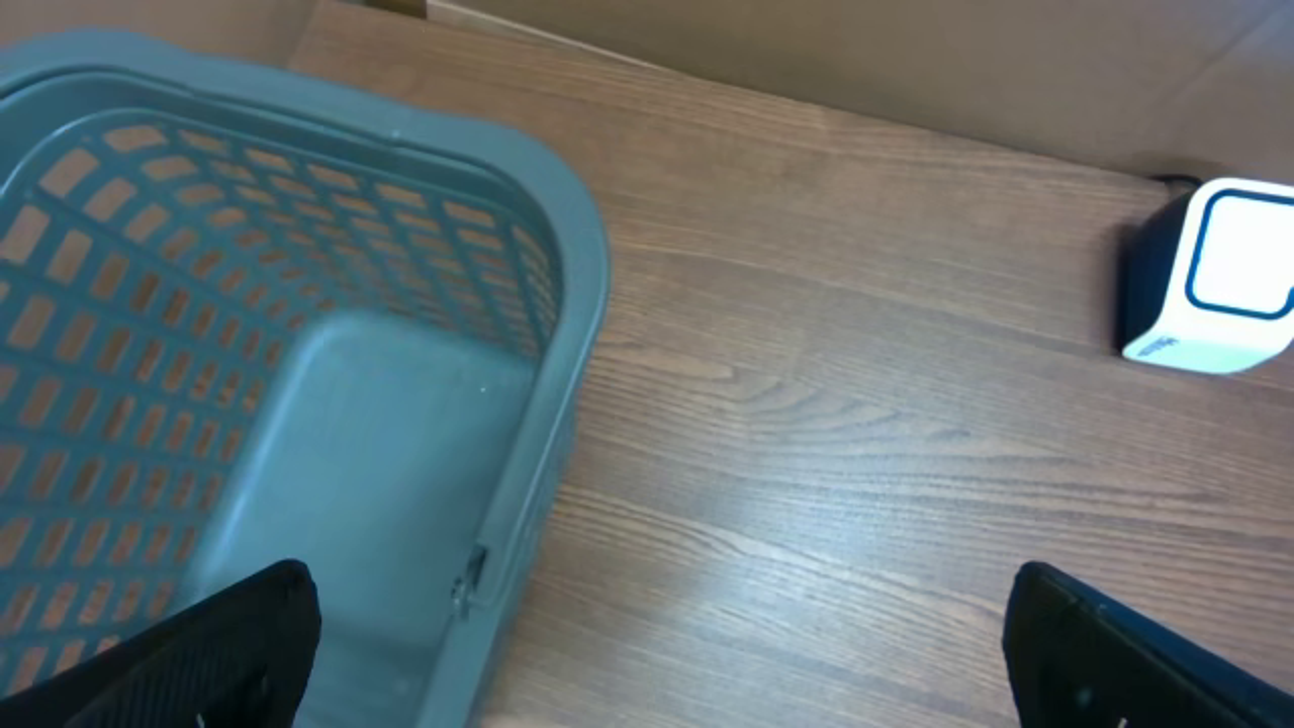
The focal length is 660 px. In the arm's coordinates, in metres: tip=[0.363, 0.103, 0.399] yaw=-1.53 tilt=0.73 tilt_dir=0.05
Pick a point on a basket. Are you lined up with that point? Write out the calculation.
Basket: pixel (304, 253)
Going straight down, the gripper lands at: (648, 560)
Error right in the image ≈ -0.226 m
Error up in the image ≈ 0.188 m
Image right, in the arm's axes = (cos(yaw), sin(yaw)) = (cos(-1.53), sin(-1.53)) = (0.041, -0.999)
Image up, in the arm's axes = (-sin(yaw), cos(yaw)) = (0.999, 0.041)
Move = error right × image right + error up × image up = -0.226 × (0.041, -0.999) + 0.188 × (0.999, 0.041) = (0.179, 0.233) m
New position = tip + move = (0.363, 0.103) + (0.179, 0.233) = (0.542, 0.336) m
Length of the move = √(0.179² + 0.233²) = 0.294 m
Lined up (within 0.02 m)? 0.294 ≥ 0.02, so no
